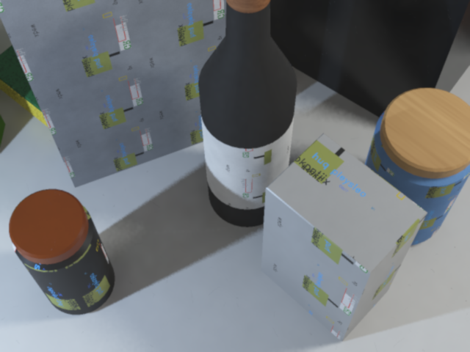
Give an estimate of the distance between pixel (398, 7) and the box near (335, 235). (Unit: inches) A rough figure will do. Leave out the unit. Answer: 9
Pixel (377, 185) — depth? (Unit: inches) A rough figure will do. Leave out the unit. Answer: 21
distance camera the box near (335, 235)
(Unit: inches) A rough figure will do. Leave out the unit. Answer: 21
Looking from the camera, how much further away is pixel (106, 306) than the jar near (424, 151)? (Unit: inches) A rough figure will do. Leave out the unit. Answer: 4
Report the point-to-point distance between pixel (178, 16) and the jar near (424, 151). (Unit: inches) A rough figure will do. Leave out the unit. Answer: 9
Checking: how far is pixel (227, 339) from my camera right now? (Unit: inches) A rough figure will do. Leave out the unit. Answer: 26
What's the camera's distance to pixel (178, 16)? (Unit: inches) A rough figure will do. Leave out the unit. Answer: 23
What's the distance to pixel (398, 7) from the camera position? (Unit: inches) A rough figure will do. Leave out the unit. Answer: 25
